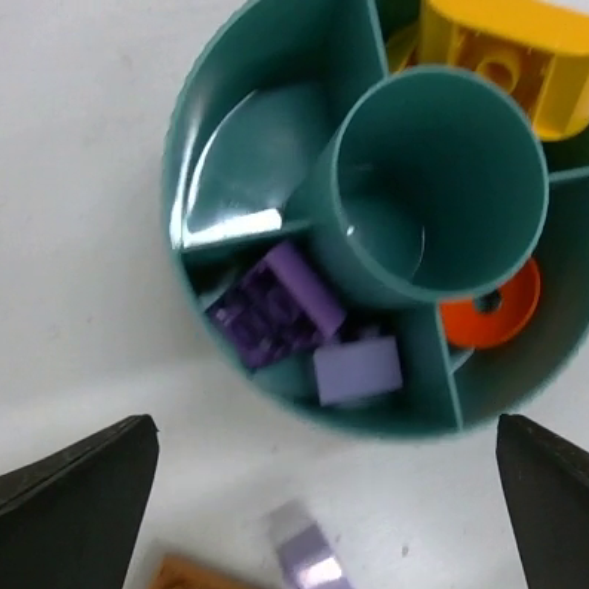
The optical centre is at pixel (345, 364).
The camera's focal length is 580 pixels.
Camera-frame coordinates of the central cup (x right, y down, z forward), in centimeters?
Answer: [3.1, -6.7, 22.9]
